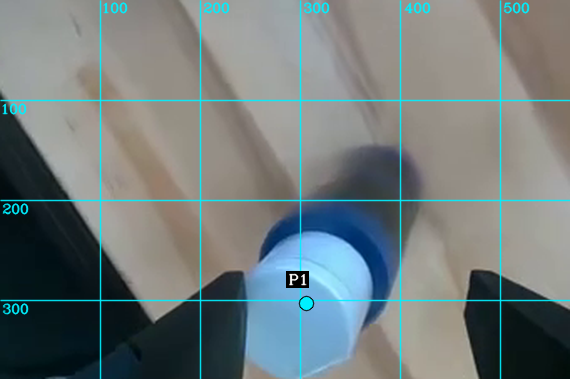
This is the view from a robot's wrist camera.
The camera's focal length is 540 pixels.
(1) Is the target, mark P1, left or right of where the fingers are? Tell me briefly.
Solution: Left, that's it.
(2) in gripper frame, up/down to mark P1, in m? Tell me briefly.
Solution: A correction of 0.002m down.
